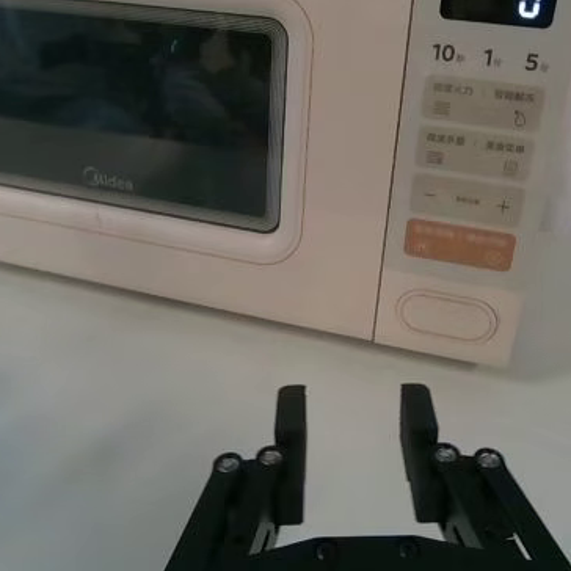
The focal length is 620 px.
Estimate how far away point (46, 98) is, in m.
0.377
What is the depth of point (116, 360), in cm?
36.2
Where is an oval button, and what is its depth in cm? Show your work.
Pixel: (469, 320)
Opposite edges: (397, 306), (495, 325)
Size in pixels = sqrt((495 - 397)^2 + (325 - 306)^2) = 100 px
Real size: about 5.6 cm
Distance = focal length * real size / size in pixels = 620 * 5.6 / 100 = 34.7 cm
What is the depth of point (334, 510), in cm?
27.8
